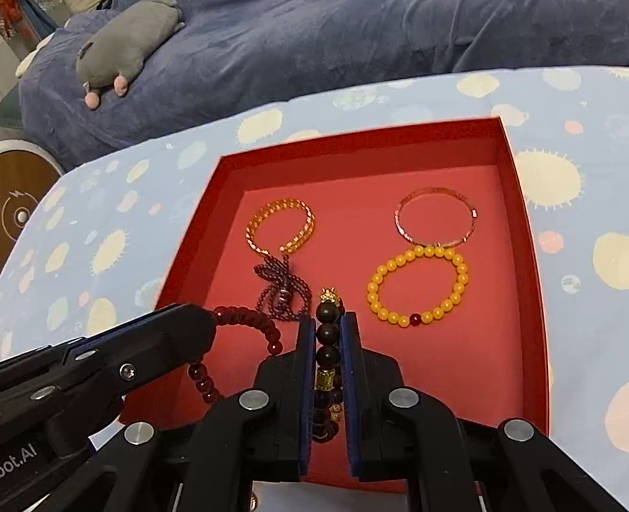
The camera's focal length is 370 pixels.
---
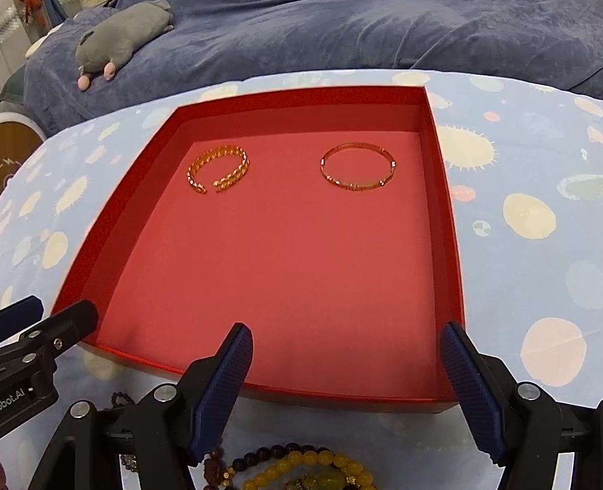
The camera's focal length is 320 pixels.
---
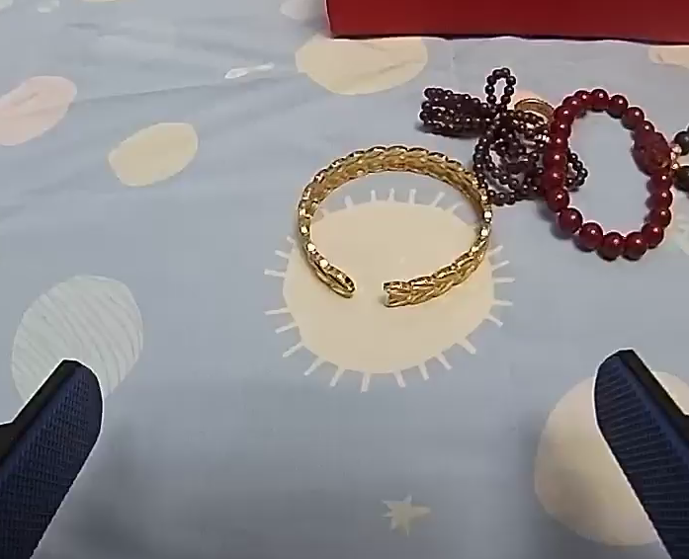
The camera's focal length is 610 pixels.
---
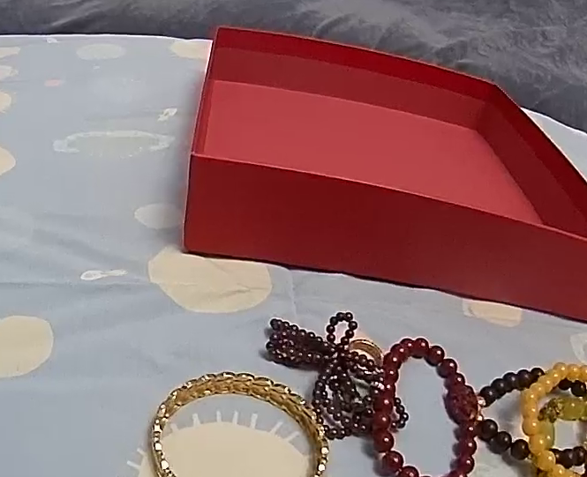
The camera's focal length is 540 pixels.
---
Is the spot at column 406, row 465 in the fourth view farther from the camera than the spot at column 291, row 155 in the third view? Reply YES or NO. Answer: NO.
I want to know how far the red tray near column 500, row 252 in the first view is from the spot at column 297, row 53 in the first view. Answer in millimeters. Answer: 694 millimetres.
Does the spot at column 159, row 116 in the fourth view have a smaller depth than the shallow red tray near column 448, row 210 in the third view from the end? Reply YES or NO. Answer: NO.
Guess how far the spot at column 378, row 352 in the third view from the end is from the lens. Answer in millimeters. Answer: 164 millimetres.
